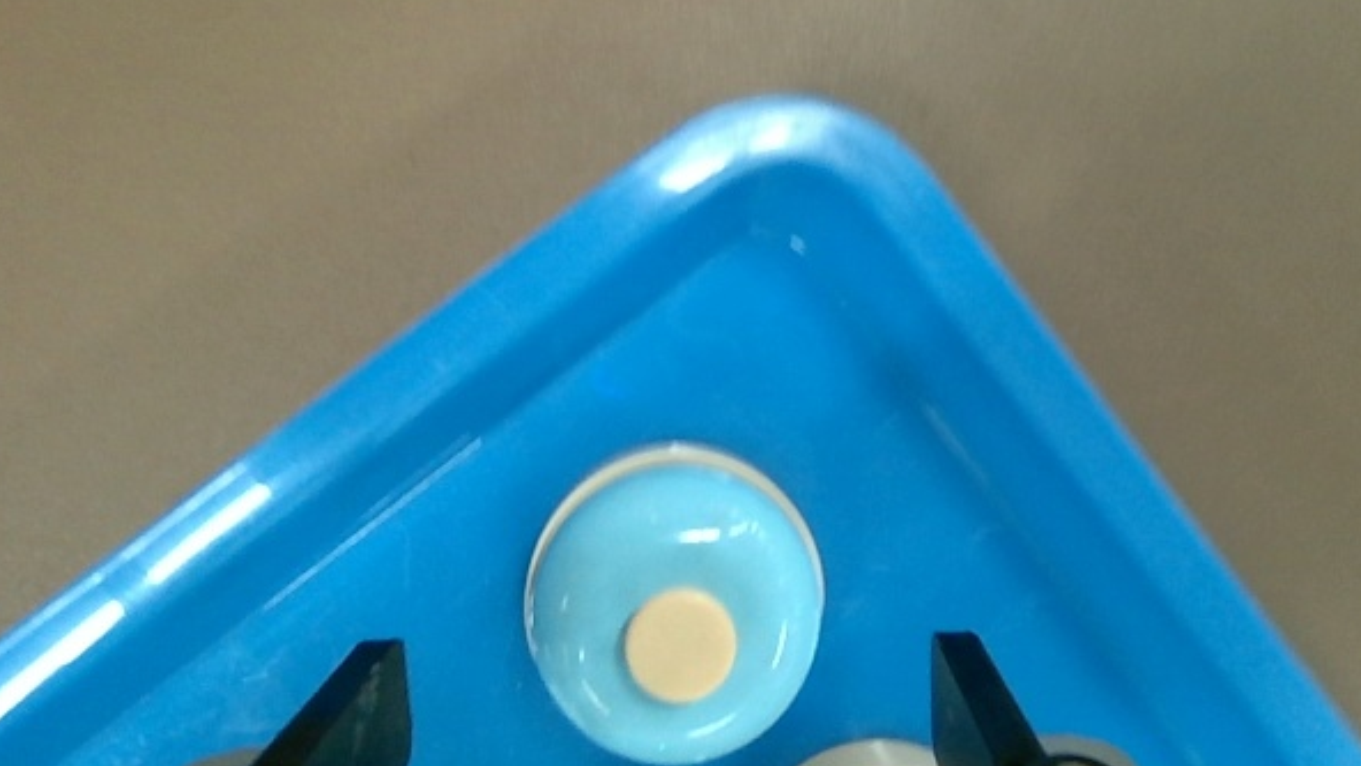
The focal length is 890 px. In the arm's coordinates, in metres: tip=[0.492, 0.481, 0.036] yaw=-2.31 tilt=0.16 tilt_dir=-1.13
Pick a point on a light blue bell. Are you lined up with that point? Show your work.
Light blue bell: at (677, 633)
Going straight down, the gripper lands at: (670, 649)
Gap right in the image ≈ 0.002 m
Gap up in the image ≈ 0.003 m
Image right, in the arm's axes = (cos(yaw), sin(yaw)) = (cos(-2.31), sin(-2.31)) = (-0.674, -0.739)
Image up, in the arm's axes = (-sin(yaw), cos(yaw)) = (0.739, -0.674)
Move = gap right × image right + gap up × image up = 0.002 × (-0.674, -0.739) + 0.003 × (0.739, -0.674) = (0.001, -0.004) m
New position = tip + move = (0.492, 0.481) + (0.001, -0.004) = (0.493, 0.477) m
Distance to move = √(0.001² + (-0.004)²) = 0.004 m
Lined up (within 0.02 m)? 0.004 < 0.02, so yes
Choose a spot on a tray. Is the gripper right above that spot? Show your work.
Tray: at (771, 143)
Going straight down, the gripper lands at: (670, 649)
Gap right in the image ≈ 0.021 m
Gap up in the image ≈ 0.096 m
Image right, in the arm's axes = (cos(yaw), sin(yaw)) = (cos(-2.31), sin(-2.31)) = (-0.674, -0.739)
Image up, in the arm's axes = (-sin(yaw), cos(yaw)) = (0.739, -0.674)
Move = gap right × image right + gap up × image up = 0.021 × (-0.674, -0.739) + 0.096 × (0.739, -0.674) = (0.057, -0.080) m
New position = tip + move = (0.492, 0.481) + (0.057, -0.080) = (0.549, 0.401) m
Distance to move = √(0.057² + (-0.080)²) = 0.098 m
Lined up (within 0.02 m)? 0.098 ≥ 0.02, so no
